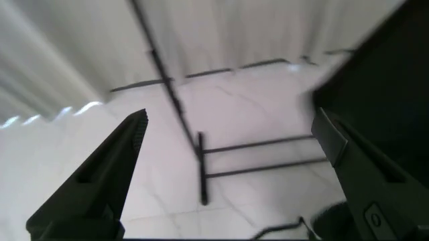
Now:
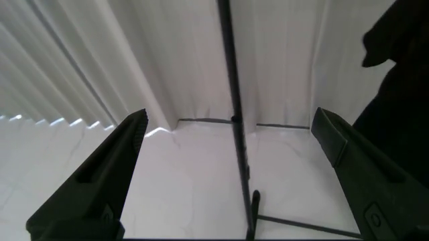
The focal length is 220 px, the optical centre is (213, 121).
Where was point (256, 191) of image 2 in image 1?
[199, 133]
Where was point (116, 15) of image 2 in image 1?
out of view
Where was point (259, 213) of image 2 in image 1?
[204, 148]
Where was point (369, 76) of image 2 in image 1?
[268, 12]
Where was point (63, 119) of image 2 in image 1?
out of view
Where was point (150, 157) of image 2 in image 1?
[90, 134]
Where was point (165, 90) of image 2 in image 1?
[85, 62]
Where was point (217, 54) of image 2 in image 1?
[129, 12]
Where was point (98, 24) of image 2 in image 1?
out of view
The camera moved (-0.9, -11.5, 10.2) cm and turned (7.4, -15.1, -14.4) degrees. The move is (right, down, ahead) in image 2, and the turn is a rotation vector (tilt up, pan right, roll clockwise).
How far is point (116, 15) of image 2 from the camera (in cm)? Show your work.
Same point in image 1: out of view, so can't triangulate
Depth ≈ 101.8 cm
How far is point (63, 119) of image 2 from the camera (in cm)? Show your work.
Same point in image 1: out of view, so can't triangulate
Depth ≈ 187.6 cm
